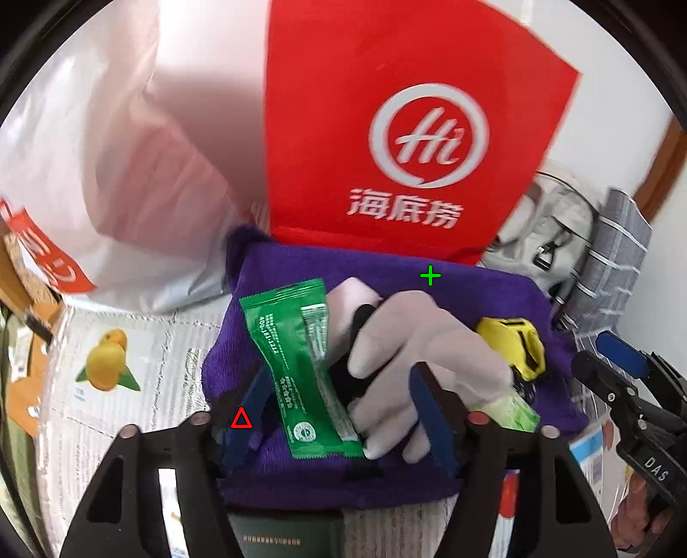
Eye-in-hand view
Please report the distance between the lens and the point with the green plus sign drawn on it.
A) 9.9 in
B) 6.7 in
A
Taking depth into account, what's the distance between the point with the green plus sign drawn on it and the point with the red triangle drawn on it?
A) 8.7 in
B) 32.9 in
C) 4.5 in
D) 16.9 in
A
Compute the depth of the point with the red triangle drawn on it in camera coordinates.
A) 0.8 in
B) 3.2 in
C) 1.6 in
B
